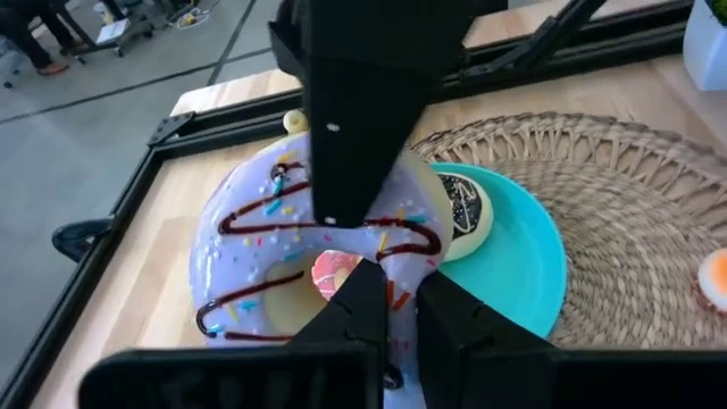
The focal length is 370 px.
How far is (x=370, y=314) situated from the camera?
7.0 cm

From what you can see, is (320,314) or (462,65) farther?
(462,65)

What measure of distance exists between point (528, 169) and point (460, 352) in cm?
32.7

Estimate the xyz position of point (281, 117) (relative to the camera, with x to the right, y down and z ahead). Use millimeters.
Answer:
(-118, -127, 506)

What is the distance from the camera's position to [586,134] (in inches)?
13.65

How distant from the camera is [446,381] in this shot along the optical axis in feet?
0.22

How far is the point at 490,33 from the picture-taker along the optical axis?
48.5 centimetres

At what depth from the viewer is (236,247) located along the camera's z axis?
0.344 feet

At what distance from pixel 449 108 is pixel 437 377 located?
0.40 m

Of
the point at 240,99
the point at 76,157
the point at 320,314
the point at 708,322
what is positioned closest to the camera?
the point at 320,314

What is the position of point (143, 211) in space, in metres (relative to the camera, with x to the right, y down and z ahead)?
(-0.305, 0.002, 0.499)

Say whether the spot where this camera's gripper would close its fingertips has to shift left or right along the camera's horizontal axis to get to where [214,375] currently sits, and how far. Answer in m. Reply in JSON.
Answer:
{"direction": "left", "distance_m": 0.025}

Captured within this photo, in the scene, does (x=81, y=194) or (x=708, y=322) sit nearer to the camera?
(x=708, y=322)

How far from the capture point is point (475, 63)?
44.7 cm

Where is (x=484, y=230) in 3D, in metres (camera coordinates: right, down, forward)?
(0.088, 0.015, 0.275)

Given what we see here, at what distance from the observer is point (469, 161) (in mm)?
371

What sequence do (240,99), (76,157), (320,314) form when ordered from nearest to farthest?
1. (320,314)
2. (240,99)
3. (76,157)

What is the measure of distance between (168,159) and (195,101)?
0.13 m

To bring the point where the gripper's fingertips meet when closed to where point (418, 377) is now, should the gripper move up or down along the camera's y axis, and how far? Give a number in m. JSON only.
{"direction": "down", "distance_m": 0.022}

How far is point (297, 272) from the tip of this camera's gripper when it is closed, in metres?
0.03

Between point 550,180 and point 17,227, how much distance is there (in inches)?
107.76

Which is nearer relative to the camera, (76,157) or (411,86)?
(411,86)

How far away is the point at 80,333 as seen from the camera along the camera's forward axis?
0.39 meters

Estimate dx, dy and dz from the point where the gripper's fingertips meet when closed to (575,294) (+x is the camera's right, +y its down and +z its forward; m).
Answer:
(0.144, 0.043, 0.160)

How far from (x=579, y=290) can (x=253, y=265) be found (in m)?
0.26

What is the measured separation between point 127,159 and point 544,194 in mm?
2444

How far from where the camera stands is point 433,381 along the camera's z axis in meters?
0.07
